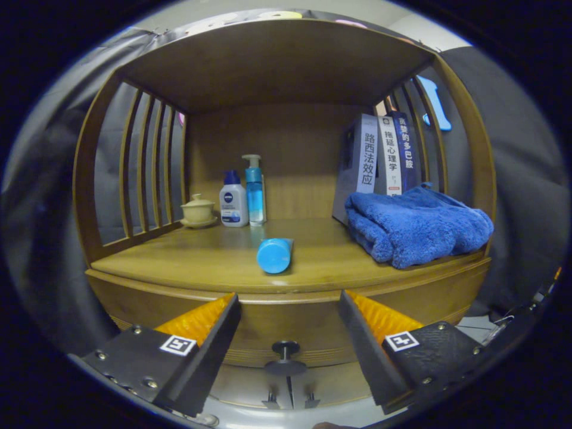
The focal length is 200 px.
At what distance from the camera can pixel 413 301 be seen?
14.2cm

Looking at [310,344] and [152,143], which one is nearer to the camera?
[310,344]

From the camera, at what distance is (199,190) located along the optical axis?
1.657 feet

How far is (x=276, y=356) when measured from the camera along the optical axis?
0.489 feet

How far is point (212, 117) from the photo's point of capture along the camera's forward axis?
1.542 feet

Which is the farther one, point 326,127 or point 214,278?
point 326,127

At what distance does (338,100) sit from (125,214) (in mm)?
583

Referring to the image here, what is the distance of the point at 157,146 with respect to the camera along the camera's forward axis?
1.084ft

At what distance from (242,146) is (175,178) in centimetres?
20.3

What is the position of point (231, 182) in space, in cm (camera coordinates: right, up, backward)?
(-12.1, 8.3, -41.8)

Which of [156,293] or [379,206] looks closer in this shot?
[156,293]

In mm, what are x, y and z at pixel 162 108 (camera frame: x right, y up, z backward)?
(-287, 286, -315)

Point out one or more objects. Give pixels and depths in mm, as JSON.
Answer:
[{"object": "blue pump bottle", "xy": [255, 189], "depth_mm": 432}, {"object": "small dark round knob", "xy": [285, 348], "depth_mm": 141}, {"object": "blue tube", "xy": [274, 255], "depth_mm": 170}, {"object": "white bottle", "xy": [234, 202], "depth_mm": 417}, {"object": "lidded tea cup", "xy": [198, 210], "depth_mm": 411}, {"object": "folded blue towel", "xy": [417, 226], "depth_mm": 158}]

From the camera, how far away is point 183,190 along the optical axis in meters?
0.475

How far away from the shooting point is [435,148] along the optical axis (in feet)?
0.803

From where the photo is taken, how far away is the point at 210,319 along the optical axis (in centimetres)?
9.8

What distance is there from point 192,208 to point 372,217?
367 millimetres

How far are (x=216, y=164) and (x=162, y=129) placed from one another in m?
0.191
